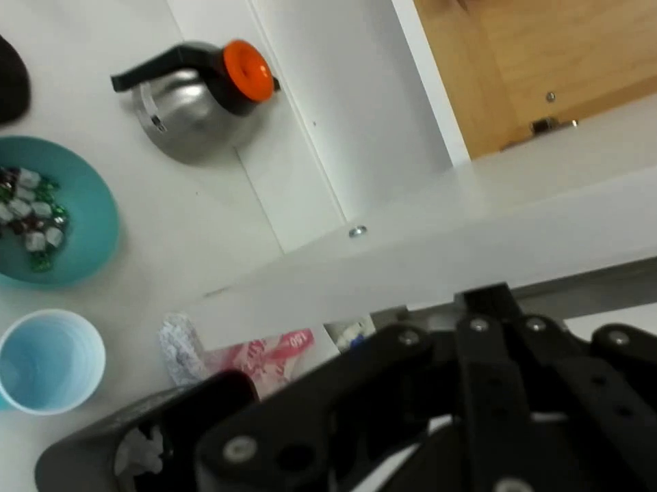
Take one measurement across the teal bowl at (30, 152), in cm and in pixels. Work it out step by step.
Real span ~ 18.0 cm
Opposite edges: (26, 286), (39, 138)
Apparent span = sqrt((39 - 26)**2 + (286 - 138)**2) = 149 px
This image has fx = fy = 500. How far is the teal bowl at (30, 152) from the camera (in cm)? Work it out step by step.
Distance = focal length * real span / apparent span = 500 * 18.0 / 149 = 60.4 cm
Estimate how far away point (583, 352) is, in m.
0.115
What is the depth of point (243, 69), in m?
0.745
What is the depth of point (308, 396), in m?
0.099
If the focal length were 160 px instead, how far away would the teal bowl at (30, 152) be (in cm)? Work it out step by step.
Distance = focal length * real span / apparent span = 160 * 18.0 / 149 = 19.3 cm
